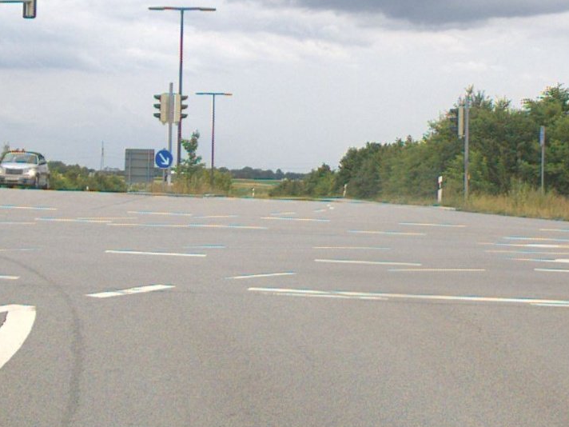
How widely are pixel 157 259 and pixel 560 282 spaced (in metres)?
5.24

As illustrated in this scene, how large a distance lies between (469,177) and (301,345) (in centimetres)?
3421

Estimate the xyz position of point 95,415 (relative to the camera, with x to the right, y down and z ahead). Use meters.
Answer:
(-1.09, 1.11, 7.47)

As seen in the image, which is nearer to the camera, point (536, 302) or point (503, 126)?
point (536, 302)

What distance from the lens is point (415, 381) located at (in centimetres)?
887

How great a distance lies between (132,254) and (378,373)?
29.1ft

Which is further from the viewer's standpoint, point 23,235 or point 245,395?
point 23,235

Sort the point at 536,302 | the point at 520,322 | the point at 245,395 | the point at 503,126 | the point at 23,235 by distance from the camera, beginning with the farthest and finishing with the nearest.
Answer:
the point at 503,126
the point at 23,235
the point at 536,302
the point at 520,322
the point at 245,395

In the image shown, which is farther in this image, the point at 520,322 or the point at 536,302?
the point at 536,302

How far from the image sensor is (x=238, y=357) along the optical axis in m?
9.59

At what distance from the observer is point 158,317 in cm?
1155

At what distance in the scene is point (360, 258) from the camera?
18.4 m

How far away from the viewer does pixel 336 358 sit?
973cm

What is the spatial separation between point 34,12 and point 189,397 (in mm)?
37450

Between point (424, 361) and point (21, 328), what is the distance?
129 inches

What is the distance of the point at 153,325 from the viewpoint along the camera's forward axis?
11.0 m

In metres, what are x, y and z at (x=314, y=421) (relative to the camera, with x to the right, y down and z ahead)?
(0.17, 1.15, 7.58)

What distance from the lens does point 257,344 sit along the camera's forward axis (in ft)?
33.8

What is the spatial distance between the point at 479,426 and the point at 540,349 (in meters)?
3.25

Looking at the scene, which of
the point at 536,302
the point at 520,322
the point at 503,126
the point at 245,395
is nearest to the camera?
the point at 245,395

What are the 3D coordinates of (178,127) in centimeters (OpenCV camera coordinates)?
(-401, -310, 4869)

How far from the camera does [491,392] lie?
857 centimetres

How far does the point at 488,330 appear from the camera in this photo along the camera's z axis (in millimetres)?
11555
